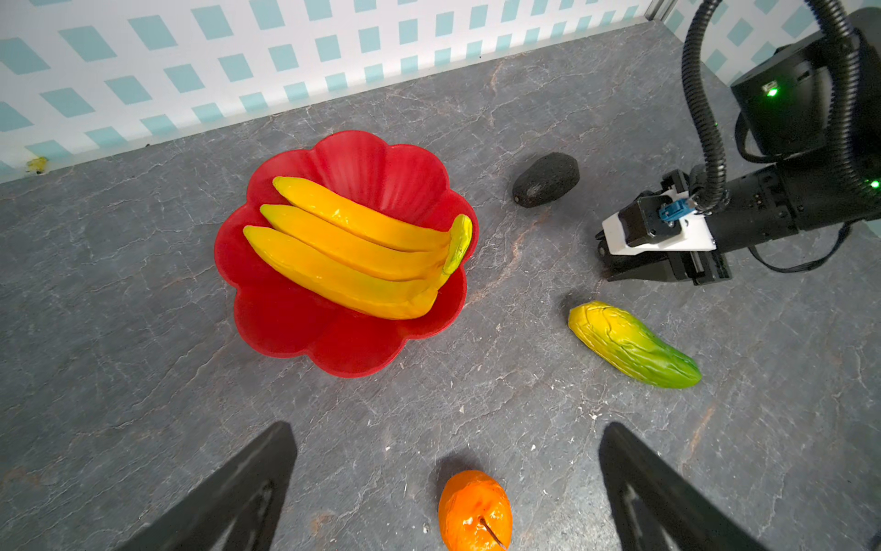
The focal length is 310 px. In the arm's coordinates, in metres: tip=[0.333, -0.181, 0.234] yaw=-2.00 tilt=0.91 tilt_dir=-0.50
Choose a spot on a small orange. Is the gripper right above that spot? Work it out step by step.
Small orange: pixel (472, 498)
Where the gripper would land: (421, 430)
Error right in the image ~ 0.041 m
Error up in the image ~ -0.045 m
Image right, in the arm's axes = (cos(yaw), sin(yaw)) = (cos(-2.00), sin(-2.00)) = (-0.416, -0.909)
Image up, in the arm's axes = (-sin(yaw), cos(yaw)) = (0.909, -0.416)
Move = error right * image right + error up * image up = 0.041 * (-0.416, -0.909) + (-0.045) * (0.909, -0.416) = (-0.058, -0.019) m
New position = tip + move = (0.333, -0.181) + (-0.058, -0.019) = (0.275, -0.200) m
Length of the move = sqrt((-0.058)**2 + (-0.019)**2) = 0.061 m
Lined up (within 0.02 m)? 0.061 >= 0.02, so no
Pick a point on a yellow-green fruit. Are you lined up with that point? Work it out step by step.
Yellow-green fruit: pixel (607, 328)
Where the gripper would land: (421, 430)
Error right in the image ~ 0.181 m
Error up in the image ~ 0.085 m
Image right, in the arm's axes = (cos(yaw), sin(yaw)) = (cos(-2.00), sin(-2.00)) = (-0.416, -0.909)
Image up, in the arm's axes = (-sin(yaw), cos(yaw)) = (0.909, -0.416)
Move = error right * image right + error up * image up = 0.181 * (-0.416, -0.909) + 0.085 * (0.909, -0.416) = (0.002, -0.200) m
New position = tip + move = (0.333, -0.181) + (0.002, -0.200) = (0.335, -0.381) m
Length of the move = sqrt(0.002**2 + (-0.200)**2) = 0.200 m
Lined up (within 0.02 m)? 0.200 >= 0.02, so no
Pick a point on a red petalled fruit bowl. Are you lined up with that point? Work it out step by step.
Red petalled fruit bowl: pixel (289, 322)
Where the gripper would land: (421, 430)
Error right in the image ~ -0.129 m
Error up in the image ~ 0.088 m
Image right, in the arm's axes = (cos(yaw), sin(yaw)) = (cos(-2.00), sin(-2.00)) = (-0.416, -0.909)
Image up, in the arm's axes = (-sin(yaw), cos(yaw)) = (0.909, -0.416)
Move = error right * image right + error up * image up = -0.129 * (-0.416, -0.909) + 0.088 * (0.909, -0.416) = (0.134, 0.081) m
New position = tip + move = (0.333, -0.181) + (0.134, 0.081) = (0.467, -0.100) m
Length of the move = sqrt(0.134**2 + 0.081**2) = 0.157 m
Lined up (within 0.02 m)? 0.157 >= 0.02, so no
